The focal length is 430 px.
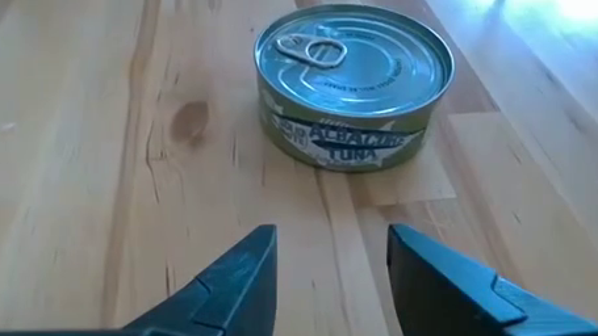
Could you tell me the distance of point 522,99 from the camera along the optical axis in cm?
22.1

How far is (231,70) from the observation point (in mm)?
230

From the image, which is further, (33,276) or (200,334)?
(33,276)

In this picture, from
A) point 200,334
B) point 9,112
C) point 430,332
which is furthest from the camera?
point 9,112

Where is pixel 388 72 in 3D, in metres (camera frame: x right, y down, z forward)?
(0.038, -0.041, 0.182)

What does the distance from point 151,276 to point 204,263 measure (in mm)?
18

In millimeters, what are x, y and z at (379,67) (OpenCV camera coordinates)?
(35, -43, 185)

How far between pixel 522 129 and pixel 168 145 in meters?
0.167

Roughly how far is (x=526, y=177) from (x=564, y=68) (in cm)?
9.7

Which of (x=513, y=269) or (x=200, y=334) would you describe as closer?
(x=200, y=334)

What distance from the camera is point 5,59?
0.231m

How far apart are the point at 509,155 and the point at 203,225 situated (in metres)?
0.138

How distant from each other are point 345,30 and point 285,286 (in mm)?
122

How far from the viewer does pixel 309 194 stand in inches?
6.90

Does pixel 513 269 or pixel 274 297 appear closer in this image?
pixel 274 297

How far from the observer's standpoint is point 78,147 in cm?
18.9

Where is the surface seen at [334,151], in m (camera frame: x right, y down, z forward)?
(0.014, -0.007, 0.174)

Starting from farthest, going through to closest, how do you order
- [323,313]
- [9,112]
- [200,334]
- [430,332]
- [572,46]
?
1. [572,46]
2. [9,112]
3. [323,313]
4. [430,332]
5. [200,334]

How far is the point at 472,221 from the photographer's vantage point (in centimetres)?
16.8

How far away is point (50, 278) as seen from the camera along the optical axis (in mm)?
147

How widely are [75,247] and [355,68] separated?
131 millimetres

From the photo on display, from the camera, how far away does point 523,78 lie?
0.234 metres

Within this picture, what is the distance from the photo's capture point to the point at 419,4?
0.286 m
